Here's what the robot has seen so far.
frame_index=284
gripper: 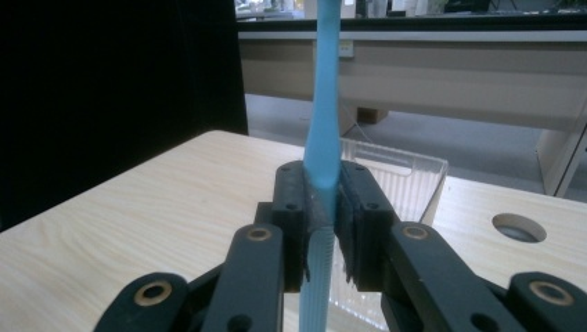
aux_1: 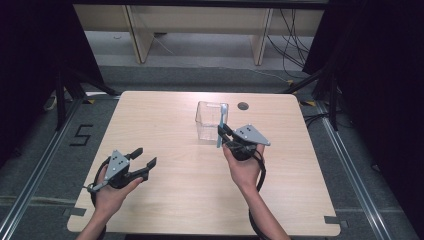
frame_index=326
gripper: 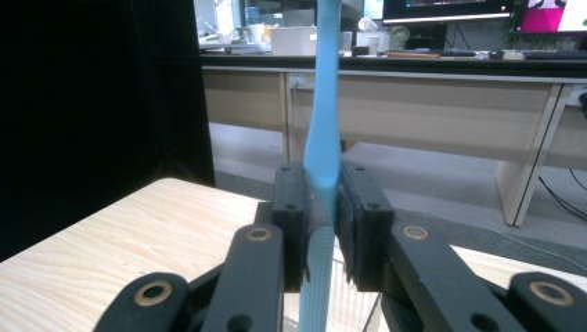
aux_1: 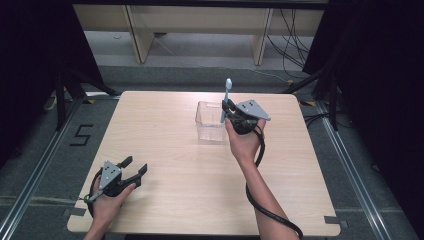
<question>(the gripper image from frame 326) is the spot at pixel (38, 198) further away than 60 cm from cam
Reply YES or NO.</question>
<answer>YES</answer>
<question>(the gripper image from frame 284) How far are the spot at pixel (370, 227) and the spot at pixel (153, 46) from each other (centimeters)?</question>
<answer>133.1 cm</answer>
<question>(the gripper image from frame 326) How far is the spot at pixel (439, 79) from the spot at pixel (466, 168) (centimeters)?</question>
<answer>97.9 cm</answer>
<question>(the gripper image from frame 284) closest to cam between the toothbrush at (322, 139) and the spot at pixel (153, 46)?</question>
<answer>the toothbrush at (322, 139)</answer>
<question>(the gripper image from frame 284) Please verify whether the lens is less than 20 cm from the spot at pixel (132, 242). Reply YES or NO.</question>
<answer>NO</answer>
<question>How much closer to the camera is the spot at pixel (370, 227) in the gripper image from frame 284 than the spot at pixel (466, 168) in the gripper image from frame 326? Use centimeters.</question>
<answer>192.7 cm</answer>
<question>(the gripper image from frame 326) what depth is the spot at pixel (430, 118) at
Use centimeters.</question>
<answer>136.0 cm</answer>
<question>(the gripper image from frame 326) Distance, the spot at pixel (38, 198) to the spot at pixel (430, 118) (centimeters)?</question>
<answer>152.9 cm</answer>
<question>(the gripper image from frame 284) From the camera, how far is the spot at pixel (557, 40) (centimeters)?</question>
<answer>107.8 cm</answer>
